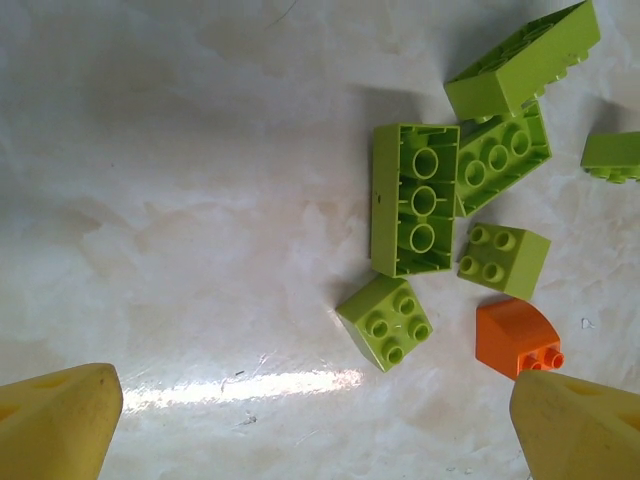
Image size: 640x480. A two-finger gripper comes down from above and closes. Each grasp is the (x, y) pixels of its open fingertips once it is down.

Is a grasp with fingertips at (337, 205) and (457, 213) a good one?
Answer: Yes

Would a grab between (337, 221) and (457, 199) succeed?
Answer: Yes

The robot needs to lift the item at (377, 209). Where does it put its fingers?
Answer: [[337, 207], [457, 206]]

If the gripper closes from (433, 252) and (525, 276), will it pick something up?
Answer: Yes

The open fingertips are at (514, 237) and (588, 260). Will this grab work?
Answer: No

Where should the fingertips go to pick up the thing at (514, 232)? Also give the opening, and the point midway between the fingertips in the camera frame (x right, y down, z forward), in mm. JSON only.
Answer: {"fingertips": [[468, 324], [515, 189]], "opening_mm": 75, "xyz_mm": [95, 8, 208]}

